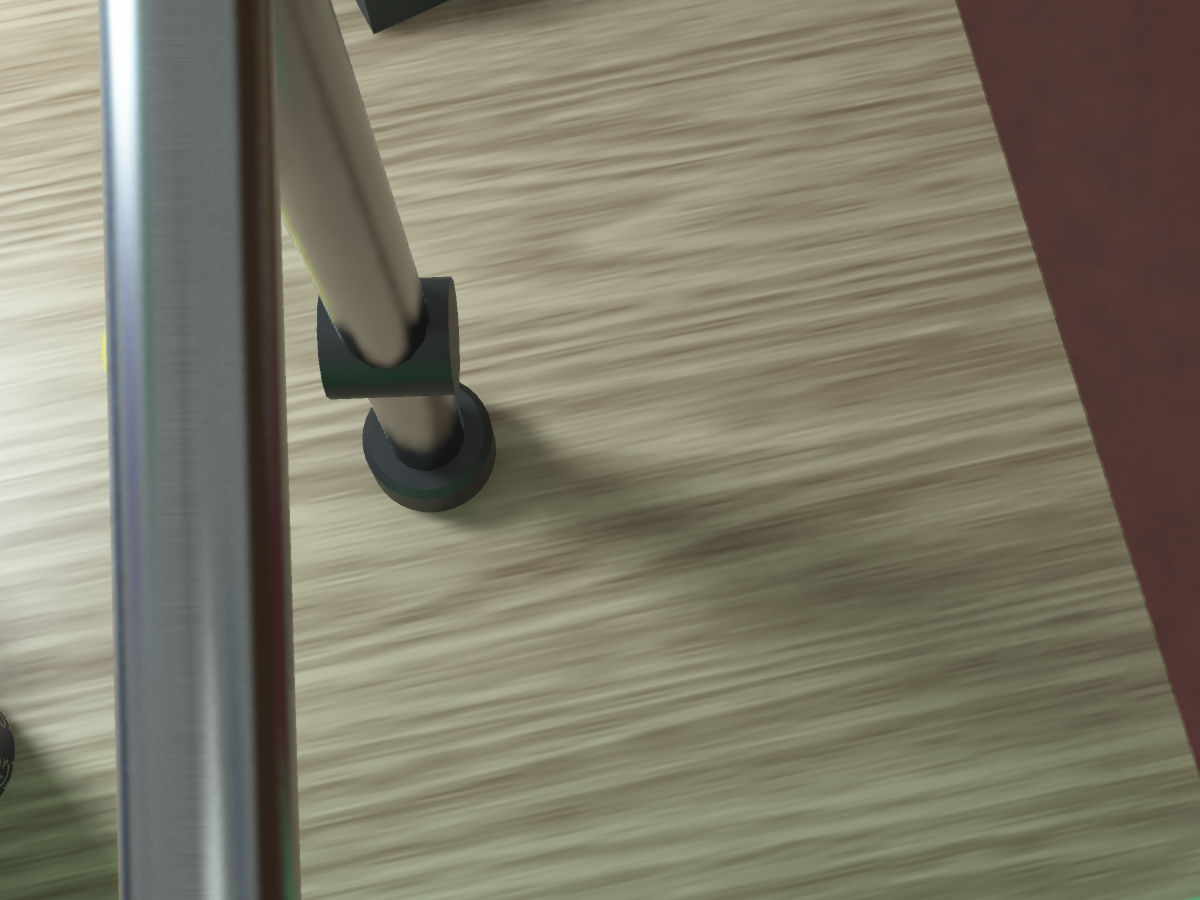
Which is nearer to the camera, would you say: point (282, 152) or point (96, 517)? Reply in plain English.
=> Weighing point (282, 152) against point (96, 517) for camera distance, the nearer is point (282, 152).
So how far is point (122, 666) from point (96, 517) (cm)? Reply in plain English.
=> A string stretched from point (122, 666) to point (96, 517) would measure 56.6 cm.
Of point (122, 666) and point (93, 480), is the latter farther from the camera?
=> yes
